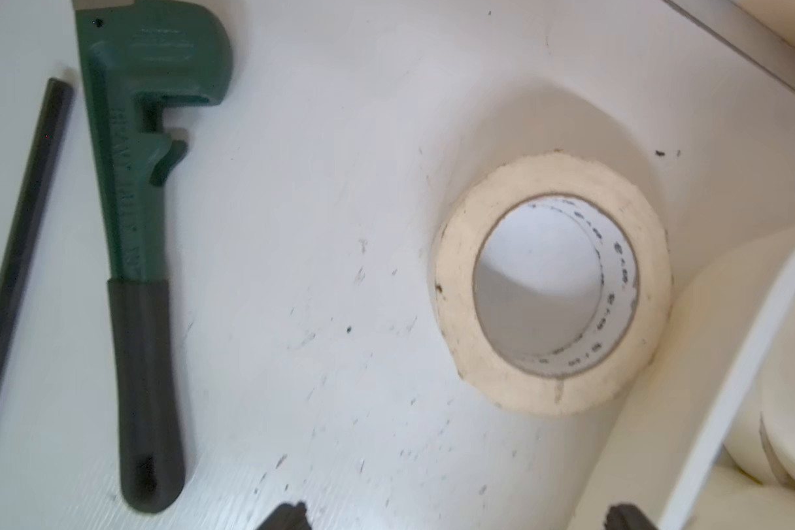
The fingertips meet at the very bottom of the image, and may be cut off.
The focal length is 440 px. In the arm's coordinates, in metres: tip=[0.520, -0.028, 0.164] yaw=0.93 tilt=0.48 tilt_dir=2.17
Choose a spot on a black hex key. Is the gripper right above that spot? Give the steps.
Black hex key: at (1, 296)
Going straight down, the gripper lands at: (413, 373)
Gap right in the image ~ -0.190 m
Gap up in the image ~ 0.041 m
Image right, in the arm's axes = (cos(yaw), sin(yaw)) = (cos(0.93), sin(0.93)) = (0.598, 0.802)
Image up, in the arm's axes = (-sin(yaw), cos(yaw)) = (-0.802, 0.598)
Move = gap right * image right + gap up * image up = -0.190 * (0.598, 0.802) + 0.041 * (-0.802, 0.598) = (-0.147, -0.128) m
Goal = tip + move = (0.520, -0.028) + (-0.147, -0.128) = (0.373, -0.156) m
Length of the move = sqrt((-0.147)**2 + (-0.128)**2) = 0.195 m
Lined up (within 0.02 m)? 0.195 >= 0.02, so no
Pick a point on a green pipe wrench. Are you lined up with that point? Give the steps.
Green pipe wrench: at (136, 161)
Going straight down, the gripper lands at: (413, 373)
Gap right in the image ~ -0.123 m
Gap up in the image ~ 0.097 m
Image right, in the arm's axes = (cos(yaw), sin(yaw)) = (cos(0.93), sin(0.93)) = (0.598, 0.802)
Image up, in the arm's axes = (-sin(yaw), cos(yaw)) = (-0.802, 0.598)
Move = gap right * image right + gap up * image up = -0.123 * (0.598, 0.802) + 0.097 * (-0.802, 0.598) = (-0.151, -0.041) m
Goal = tip + move = (0.520, -0.028) + (-0.151, -0.041) = (0.369, -0.069) m
Length of the move = sqrt((-0.151)**2 + (-0.041)**2) = 0.156 m
Lined up (within 0.02 m)? 0.156 >= 0.02, so no
